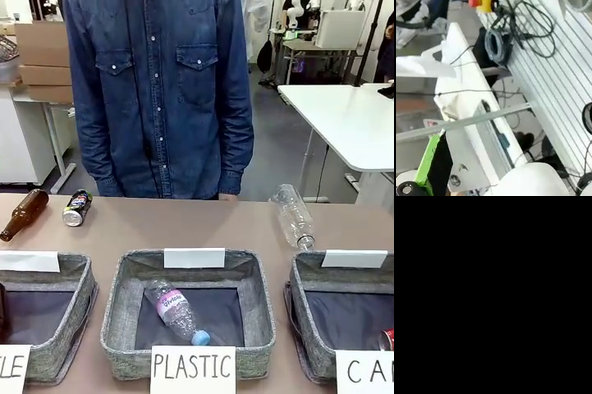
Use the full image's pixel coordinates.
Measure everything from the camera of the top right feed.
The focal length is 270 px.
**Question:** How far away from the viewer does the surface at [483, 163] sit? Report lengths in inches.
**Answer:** Maybe 43 in.

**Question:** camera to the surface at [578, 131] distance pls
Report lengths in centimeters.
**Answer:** 75 cm, roughly.

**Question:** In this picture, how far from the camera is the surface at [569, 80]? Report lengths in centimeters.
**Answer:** The camera is 76 cm from the surface at [569, 80].

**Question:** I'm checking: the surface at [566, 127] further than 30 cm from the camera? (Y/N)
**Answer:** Y

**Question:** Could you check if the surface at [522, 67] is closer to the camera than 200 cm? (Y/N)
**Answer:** Y

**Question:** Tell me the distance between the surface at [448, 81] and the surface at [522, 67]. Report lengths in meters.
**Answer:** Estimated: 0.43 m.

